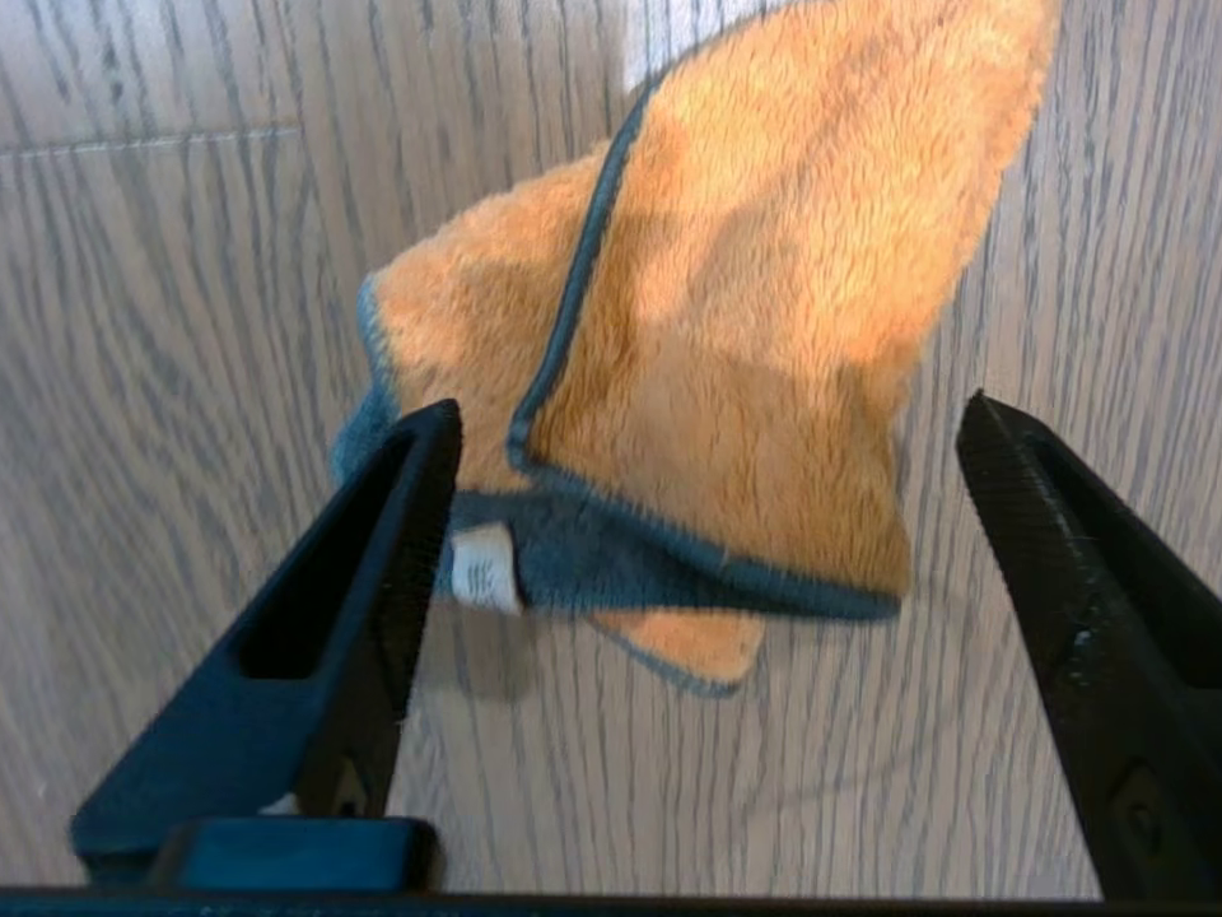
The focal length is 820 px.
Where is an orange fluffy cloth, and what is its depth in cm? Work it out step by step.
Pixel: (666, 313)
Edges: (442, 228), (917, 355)
Size in the image = √((917 - 442)² + (355 - 228)²) = 492 px
Actual size ≈ 10.6 cm
Depth = focal length · actual size / size in the image = 820 · 10.6 / 492 = 17.7 cm
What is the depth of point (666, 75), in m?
0.182
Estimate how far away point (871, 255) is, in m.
0.150
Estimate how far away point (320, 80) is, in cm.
18.0
